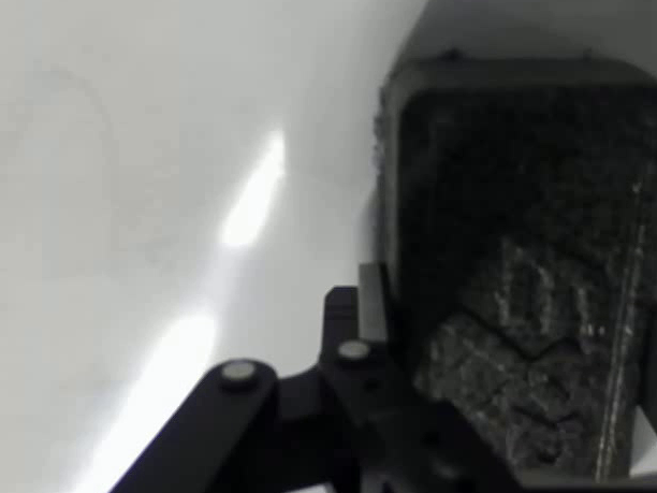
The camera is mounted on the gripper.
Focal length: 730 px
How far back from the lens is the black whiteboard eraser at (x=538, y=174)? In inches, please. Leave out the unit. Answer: 5
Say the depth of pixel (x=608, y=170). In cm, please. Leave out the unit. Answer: 13
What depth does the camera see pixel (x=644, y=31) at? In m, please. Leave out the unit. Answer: 0.15
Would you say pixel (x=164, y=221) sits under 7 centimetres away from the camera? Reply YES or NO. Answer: NO
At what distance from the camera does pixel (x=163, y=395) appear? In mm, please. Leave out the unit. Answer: 192
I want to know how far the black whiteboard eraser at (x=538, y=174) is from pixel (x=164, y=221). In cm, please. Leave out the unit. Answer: 9
